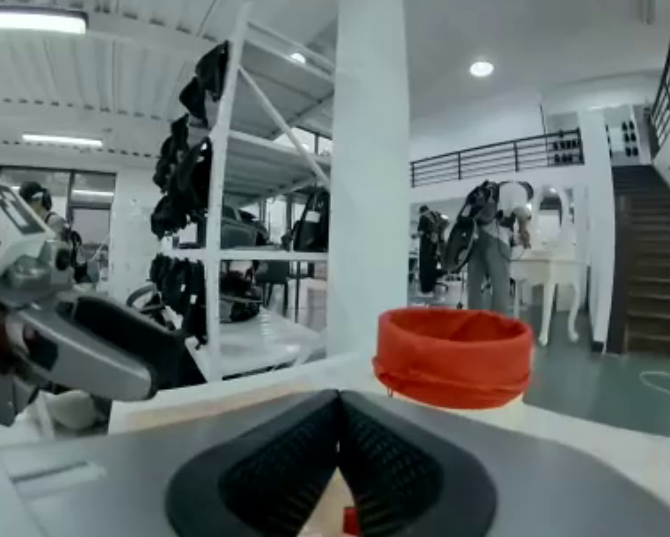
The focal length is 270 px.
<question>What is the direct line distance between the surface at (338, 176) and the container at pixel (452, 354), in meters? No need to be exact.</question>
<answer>0.91 meters</answer>
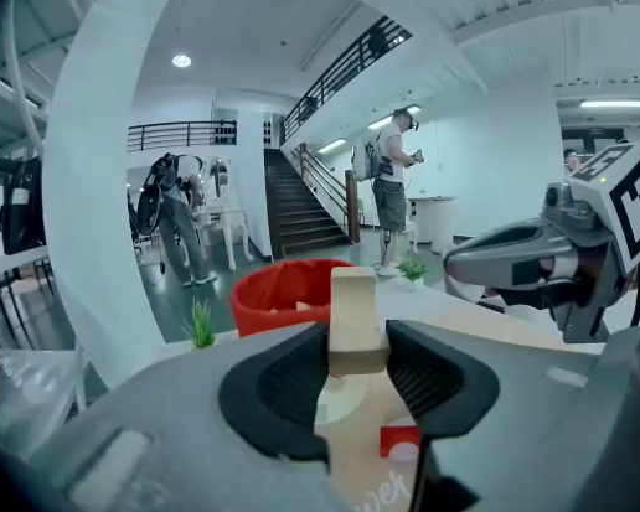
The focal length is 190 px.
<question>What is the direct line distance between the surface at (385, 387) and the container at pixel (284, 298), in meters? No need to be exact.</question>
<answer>0.22 meters</answer>
